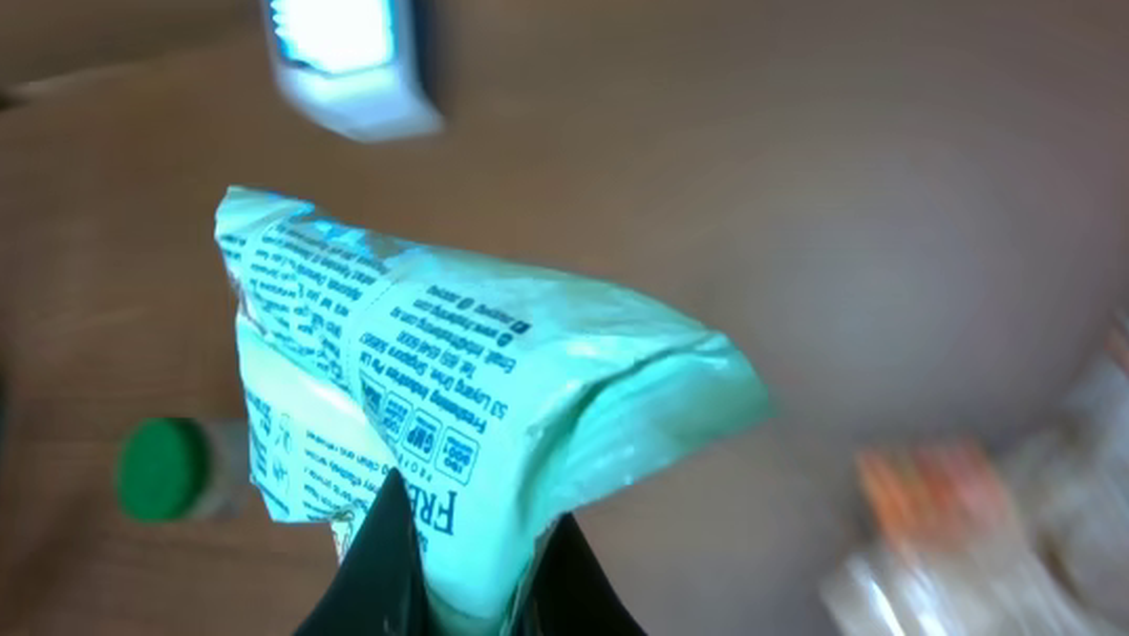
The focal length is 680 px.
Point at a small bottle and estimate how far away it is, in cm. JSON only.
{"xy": [185, 454], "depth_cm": 43.1}
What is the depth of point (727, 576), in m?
0.349
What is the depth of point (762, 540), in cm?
34.4
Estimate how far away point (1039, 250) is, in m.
0.316
